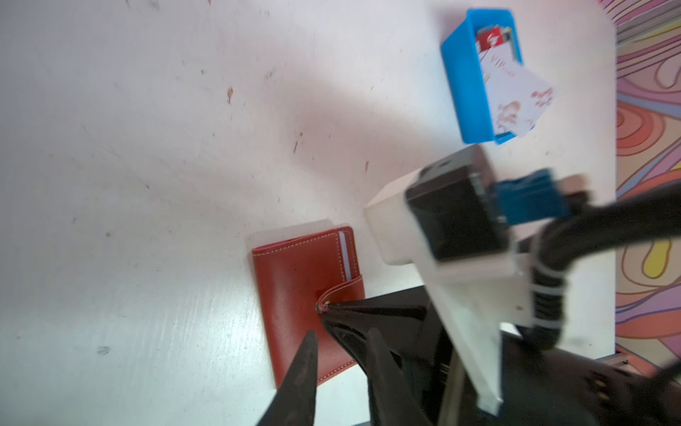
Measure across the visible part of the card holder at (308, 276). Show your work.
Physical size ≈ 10.6 cm
Opposite edges: (300, 237), (328, 379)
Apparent size = sqrt((328 - 300)^2 + (379 - 237)^2) = 145 px
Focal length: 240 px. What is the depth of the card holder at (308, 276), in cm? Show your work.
Distance from the camera = focal length * physical size / apparent size = 240 * 10.6 / 145 = 17.5 cm
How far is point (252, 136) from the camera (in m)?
0.176
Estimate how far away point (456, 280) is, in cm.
8.9
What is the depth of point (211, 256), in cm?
16.2
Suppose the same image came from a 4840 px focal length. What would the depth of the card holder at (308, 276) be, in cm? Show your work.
Distance from the camera = focal length * physical size / apparent size = 4840 * 10.6 / 145 = 353.8 cm
